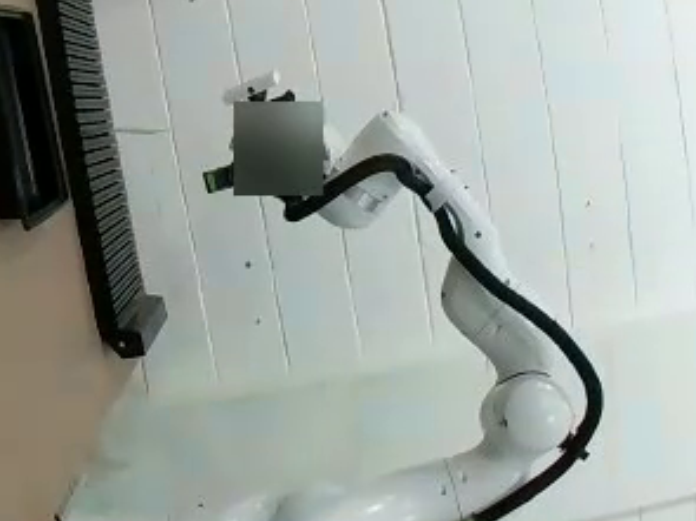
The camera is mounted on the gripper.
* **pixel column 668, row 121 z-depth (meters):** 2.16
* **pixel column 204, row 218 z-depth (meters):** 2.14
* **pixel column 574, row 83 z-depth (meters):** 2.14
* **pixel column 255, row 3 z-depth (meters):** 2.07
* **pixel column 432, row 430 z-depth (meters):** 2.20
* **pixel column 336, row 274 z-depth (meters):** 2.18
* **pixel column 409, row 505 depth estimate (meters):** 1.06
